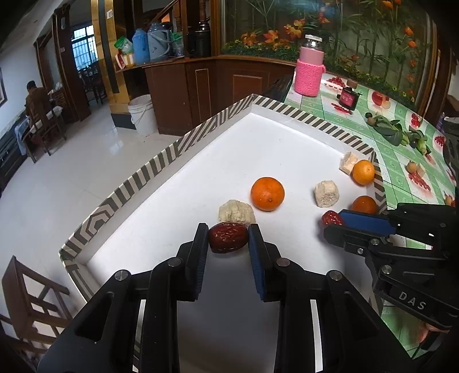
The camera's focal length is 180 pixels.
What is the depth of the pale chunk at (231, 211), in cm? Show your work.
Physical span ~ 2.7 cm
Edges: (218, 210), (254, 214)
Apparent span = sqrt((254 - 218)**2 + (214 - 210)**2) = 36 px
Depth = focal length * physical span / apparent span = 180 * 2.7 / 36 = 13.5 cm
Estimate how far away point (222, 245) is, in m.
0.109
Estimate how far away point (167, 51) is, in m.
1.036
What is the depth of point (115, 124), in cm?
182.8
